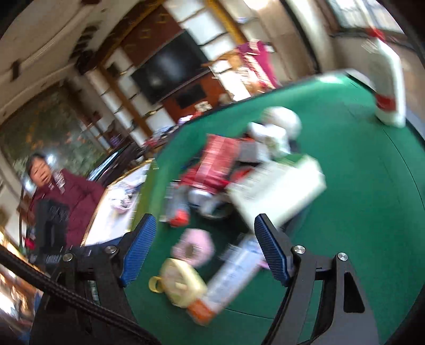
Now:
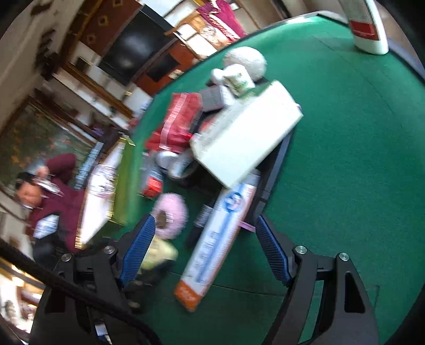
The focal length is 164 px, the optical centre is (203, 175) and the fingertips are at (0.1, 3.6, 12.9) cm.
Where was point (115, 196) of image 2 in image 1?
[135, 215]
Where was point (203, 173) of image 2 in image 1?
[234, 218]
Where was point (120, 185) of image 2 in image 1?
[140, 205]
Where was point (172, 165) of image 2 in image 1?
[203, 204]
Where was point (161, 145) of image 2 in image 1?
[197, 183]
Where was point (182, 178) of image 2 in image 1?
[215, 218]
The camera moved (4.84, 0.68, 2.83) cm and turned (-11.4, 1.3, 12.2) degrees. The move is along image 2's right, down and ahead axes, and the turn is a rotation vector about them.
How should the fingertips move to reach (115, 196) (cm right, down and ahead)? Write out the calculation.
In image 1: (135, 215)
Lens distortion: too large to triangulate
Depth by eye ≈ 29.6 cm
Right of the camera ≈ -17.6 cm
Down from the camera ≈ 4.3 cm
From the fingertips = (right, down, depth) - fingertips = (-17.6, 4.3, 29.6) - (0.1, 3.6, 12.9) = (-17.7, 0.7, 16.7) cm
Is that point where the fingertips would close? no
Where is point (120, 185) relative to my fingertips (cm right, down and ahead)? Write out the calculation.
In image 1: (140, 205)
Lens distortion: too large to triangulate
Depth by eye ≈ 32.4 cm
Right of the camera ≈ -18.0 cm
Down from the camera ≈ 2.3 cm
From the fingertips = (right, down, depth) - fingertips = (-18.0, 2.3, 32.4) - (0.1, 3.6, 12.9) = (-18.1, -1.3, 19.5) cm
Is that point where the fingertips would close? no
